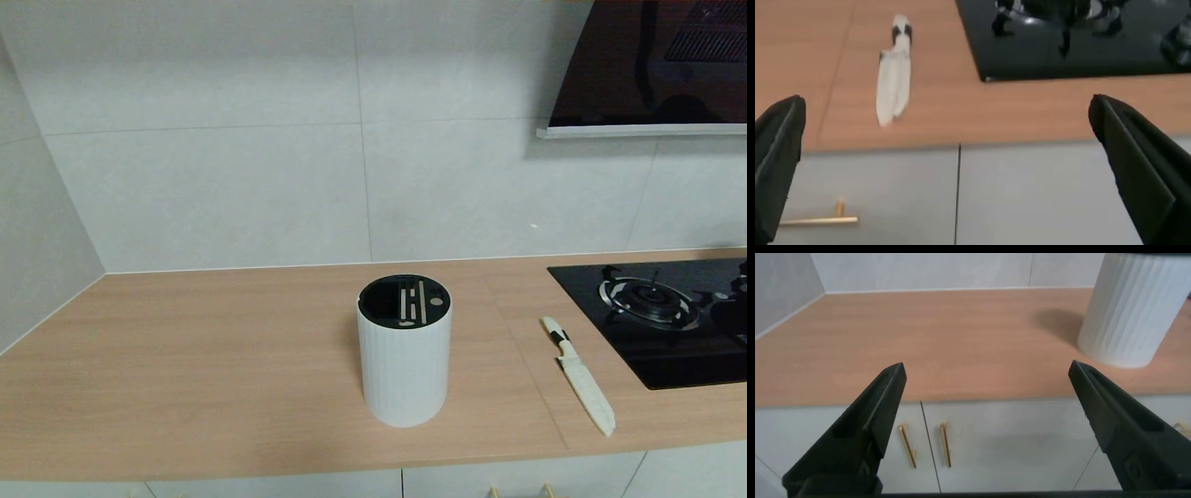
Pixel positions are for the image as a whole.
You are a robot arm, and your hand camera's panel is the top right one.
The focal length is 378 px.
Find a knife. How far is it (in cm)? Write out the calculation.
Pixel: (893, 81)
Endpoints: (879, 69), (910, 71)
Span in pixels = √((910 − 879)² + (71 − 69)²) = 31 px
True span ≈ 4.1 cm
Distance = focal length × true span / span in pixels = 378 × 4.1 / 31 = 50.0 cm
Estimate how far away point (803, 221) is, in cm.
48.1
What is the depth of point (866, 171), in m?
0.445
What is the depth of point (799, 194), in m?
0.467
